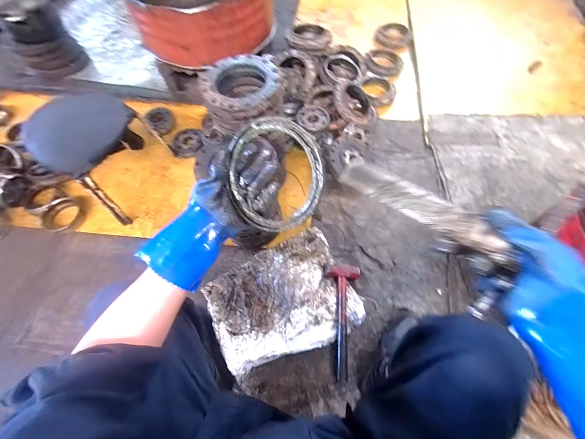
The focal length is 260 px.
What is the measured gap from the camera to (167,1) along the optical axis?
1.09m

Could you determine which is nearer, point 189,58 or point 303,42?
point 189,58

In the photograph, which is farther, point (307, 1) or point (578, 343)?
point (307, 1)

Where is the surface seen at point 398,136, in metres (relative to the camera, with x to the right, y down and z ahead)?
(0.466, -0.362, 1.140)

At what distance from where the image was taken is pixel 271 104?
646 millimetres

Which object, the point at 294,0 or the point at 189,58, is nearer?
the point at 189,58

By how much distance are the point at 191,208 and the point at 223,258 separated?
52.9cm

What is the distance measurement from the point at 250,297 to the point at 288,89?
2.531 ft

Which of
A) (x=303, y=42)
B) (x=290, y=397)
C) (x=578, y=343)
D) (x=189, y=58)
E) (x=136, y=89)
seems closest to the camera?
(x=578, y=343)

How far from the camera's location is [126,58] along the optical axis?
4.209 ft

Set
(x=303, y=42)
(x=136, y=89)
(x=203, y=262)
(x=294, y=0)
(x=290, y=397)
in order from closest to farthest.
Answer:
(x=203, y=262), (x=290, y=397), (x=303, y=42), (x=136, y=89), (x=294, y=0)

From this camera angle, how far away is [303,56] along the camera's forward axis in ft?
3.42

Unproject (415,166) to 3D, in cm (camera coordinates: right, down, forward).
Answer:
(49.4, -21.3, 104.0)

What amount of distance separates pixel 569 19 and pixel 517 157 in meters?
1.22

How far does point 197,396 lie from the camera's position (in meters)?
0.40

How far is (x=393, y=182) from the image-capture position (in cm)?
34.9

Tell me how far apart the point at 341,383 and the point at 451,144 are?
989mm

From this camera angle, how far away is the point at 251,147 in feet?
1.25

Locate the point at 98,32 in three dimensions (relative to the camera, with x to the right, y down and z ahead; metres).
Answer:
(-1.006, -0.972, 1.351)

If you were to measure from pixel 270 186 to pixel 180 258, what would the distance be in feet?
0.54

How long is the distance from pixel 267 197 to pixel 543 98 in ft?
5.31

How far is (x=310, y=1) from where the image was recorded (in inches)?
62.96

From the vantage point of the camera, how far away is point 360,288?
83.5cm
